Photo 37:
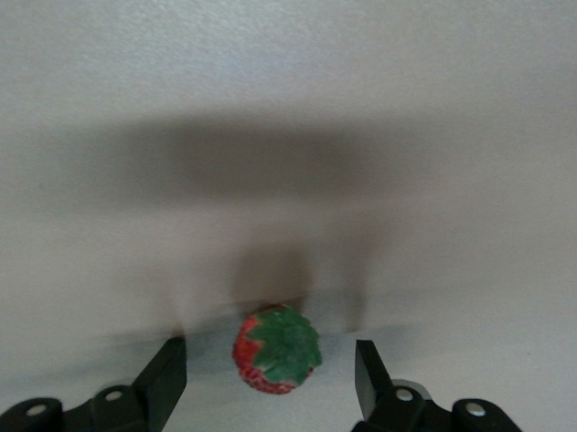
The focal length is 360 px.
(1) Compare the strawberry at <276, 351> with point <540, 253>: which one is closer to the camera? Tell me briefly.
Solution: Looks like the strawberry at <276, 351>.
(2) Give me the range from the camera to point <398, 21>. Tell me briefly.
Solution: About 0.11 m from the camera.
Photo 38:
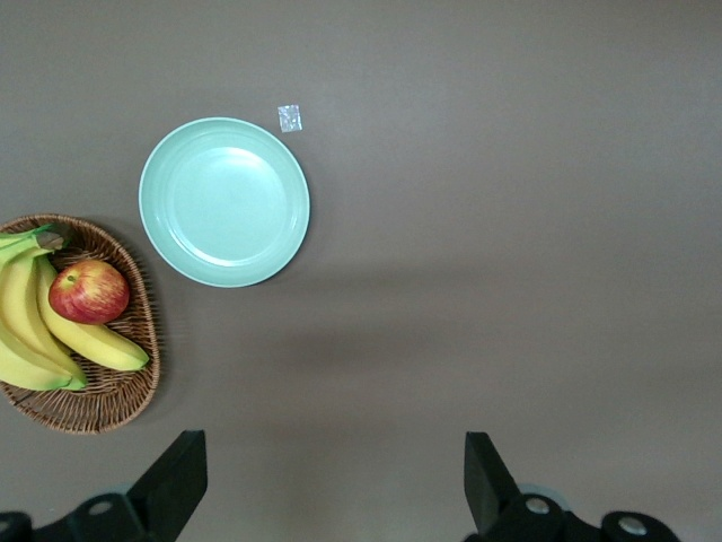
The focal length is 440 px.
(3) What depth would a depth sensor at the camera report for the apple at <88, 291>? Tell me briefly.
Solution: It's 0.48 m away.
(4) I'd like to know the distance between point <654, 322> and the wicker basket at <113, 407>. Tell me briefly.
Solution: Around 0.73 m.
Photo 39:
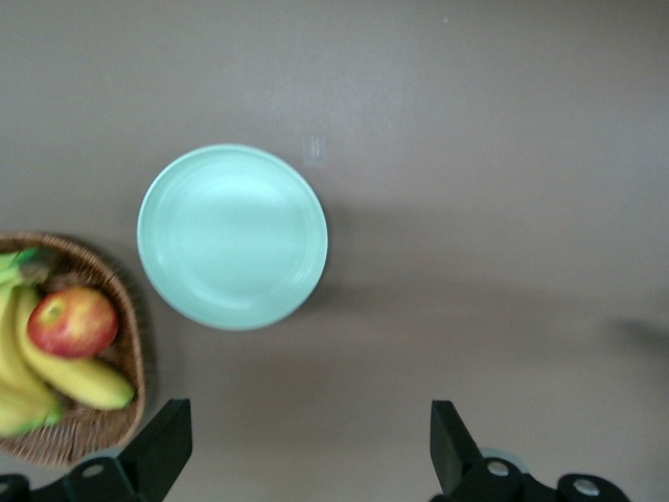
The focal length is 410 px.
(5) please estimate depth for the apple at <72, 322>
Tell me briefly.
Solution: Somewhere near 0.39 m.
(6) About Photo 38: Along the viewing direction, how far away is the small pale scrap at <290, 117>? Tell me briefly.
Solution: I'd estimate 0.52 m.
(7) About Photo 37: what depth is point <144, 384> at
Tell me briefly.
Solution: Somewhere near 0.12 m.
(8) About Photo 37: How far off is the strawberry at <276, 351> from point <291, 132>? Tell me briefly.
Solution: Estimated: 0.08 m.
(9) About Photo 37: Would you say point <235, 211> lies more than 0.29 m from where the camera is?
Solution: No.
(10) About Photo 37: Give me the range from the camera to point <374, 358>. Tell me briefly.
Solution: That's 0.13 m.
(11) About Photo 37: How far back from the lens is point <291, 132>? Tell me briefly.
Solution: Looks like 0.12 m.
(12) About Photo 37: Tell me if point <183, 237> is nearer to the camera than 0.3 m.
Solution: Yes.
